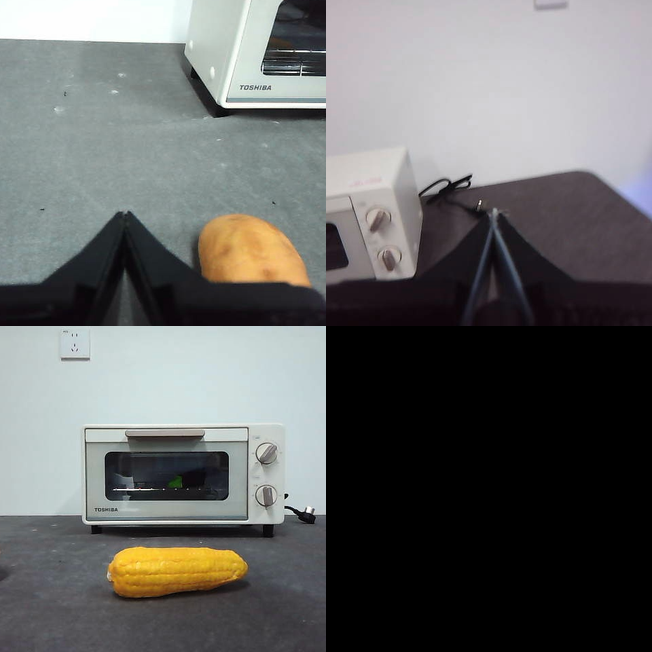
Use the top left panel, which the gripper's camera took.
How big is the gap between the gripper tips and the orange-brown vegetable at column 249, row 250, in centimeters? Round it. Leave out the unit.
10

